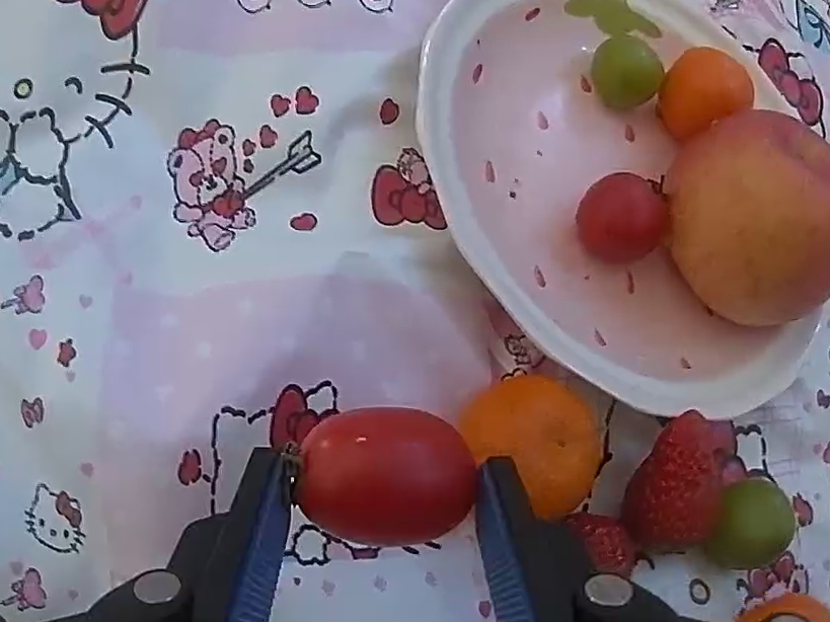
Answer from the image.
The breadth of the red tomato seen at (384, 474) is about 1.3 inches.
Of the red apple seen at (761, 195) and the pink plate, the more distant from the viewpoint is the pink plate.
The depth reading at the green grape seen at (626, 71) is 9.0 inches.
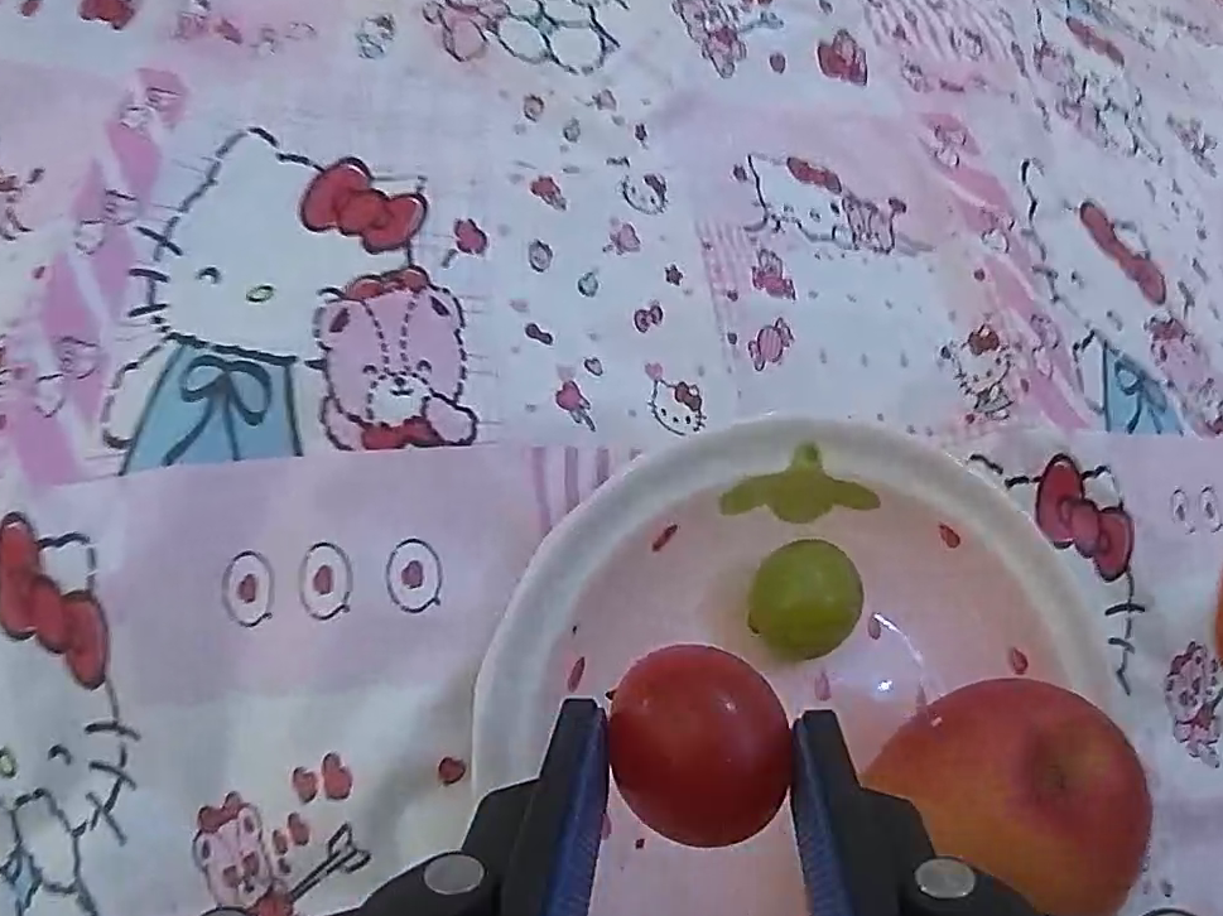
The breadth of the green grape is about 1.2 inches.
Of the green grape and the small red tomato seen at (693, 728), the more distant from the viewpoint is the green grape.
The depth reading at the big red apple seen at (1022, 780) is 6.3 inches.
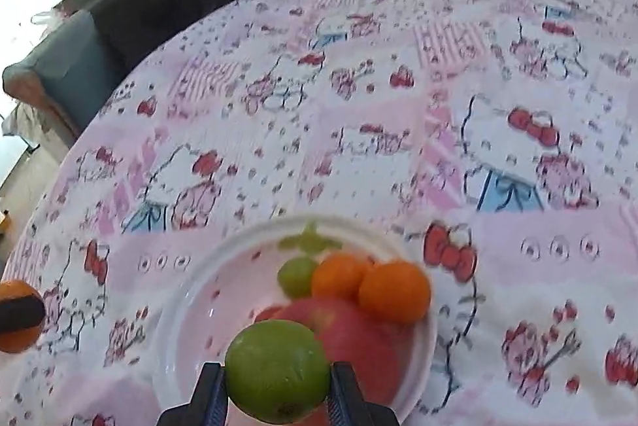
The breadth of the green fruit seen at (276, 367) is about 1.2 inches.
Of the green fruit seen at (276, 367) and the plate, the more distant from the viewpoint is the plate.
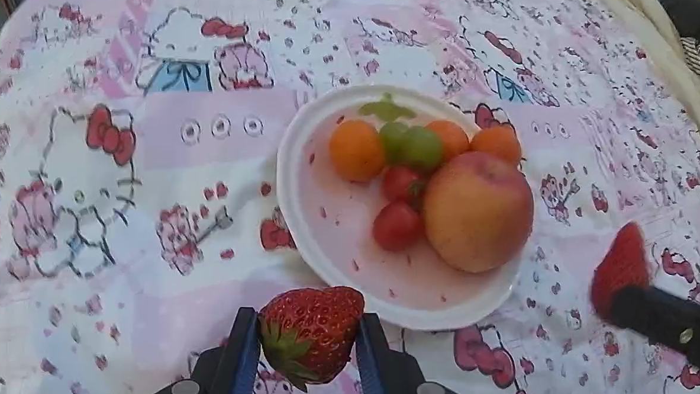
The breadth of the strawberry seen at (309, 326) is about 1.1 inches.
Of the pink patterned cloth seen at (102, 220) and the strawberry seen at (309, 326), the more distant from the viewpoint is the pink patterned cloth.
